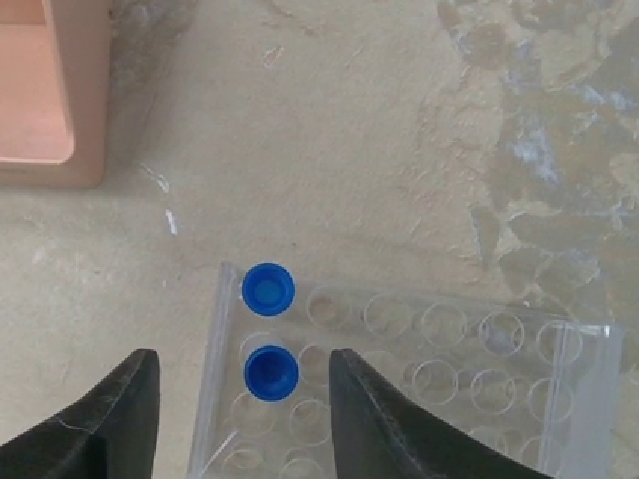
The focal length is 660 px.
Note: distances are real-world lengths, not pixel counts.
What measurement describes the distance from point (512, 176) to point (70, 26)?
164 millimetres

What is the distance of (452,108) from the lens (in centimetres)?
25.8

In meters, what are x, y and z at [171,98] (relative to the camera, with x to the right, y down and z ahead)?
(-0.056, -0.053, 0.247)

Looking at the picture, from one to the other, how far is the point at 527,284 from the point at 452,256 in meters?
0.030

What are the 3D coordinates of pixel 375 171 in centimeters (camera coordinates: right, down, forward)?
(2.0, -2.5, 25.2)

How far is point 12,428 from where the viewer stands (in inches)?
8.96

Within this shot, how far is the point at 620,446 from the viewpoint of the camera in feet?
0.824

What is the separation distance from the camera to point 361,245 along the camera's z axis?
0.816 ft

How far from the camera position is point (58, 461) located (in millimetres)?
79

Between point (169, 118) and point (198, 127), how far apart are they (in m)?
0.011

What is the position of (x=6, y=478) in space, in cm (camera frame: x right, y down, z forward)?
(-3.7, 2.8, 7.1)

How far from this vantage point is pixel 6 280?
23.3 centimetres

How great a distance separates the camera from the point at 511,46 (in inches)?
10.37

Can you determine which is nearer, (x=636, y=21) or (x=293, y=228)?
(x=293, y=228)

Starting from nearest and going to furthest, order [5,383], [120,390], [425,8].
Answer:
[120,390] → [5,383] → [425,8]

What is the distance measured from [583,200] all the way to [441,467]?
20.2 cm

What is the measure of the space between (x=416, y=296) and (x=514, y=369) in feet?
0.150

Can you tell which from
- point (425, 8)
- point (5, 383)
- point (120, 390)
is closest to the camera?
point (120, 390)

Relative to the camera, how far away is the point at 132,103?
24.5cm

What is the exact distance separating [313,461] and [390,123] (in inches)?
5.10

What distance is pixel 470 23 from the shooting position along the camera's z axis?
263 mm

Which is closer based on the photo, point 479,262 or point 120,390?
point 120,390

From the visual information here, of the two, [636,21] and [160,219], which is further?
[636,21]
